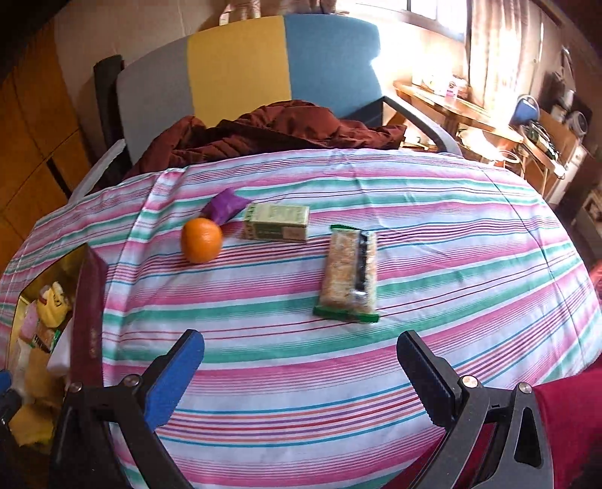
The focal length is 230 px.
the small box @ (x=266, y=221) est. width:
4.1 cm
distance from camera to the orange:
22.1 cm
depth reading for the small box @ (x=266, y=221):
24.3 cm
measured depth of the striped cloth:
16.7 cm
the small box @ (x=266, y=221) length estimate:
7.1 cm
